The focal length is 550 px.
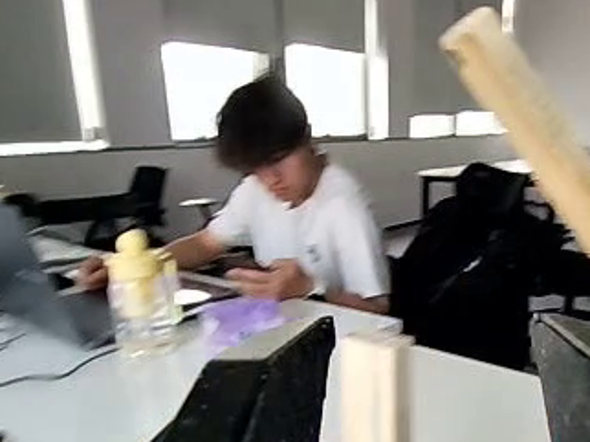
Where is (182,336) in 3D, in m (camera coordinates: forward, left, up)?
(0.915, 0.174, -0.184)

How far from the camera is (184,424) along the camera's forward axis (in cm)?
6.7

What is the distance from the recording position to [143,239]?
0.868m

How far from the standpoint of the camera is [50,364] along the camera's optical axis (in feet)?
2.789

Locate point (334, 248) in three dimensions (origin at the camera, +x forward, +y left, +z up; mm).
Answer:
(1171, -82, -57)

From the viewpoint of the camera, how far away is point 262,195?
129.7 centimetres

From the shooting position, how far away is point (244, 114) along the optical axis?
1126 millimetres

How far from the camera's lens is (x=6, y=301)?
1.067 meters

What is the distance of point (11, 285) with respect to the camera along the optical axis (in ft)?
3.376

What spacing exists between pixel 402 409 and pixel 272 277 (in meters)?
0.735

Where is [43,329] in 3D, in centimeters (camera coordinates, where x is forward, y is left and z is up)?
(98.8, 39.5, -18.0)

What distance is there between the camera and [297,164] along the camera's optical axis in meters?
1.155

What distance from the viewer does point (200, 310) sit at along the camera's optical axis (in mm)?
1010

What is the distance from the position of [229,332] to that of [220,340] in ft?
0.054
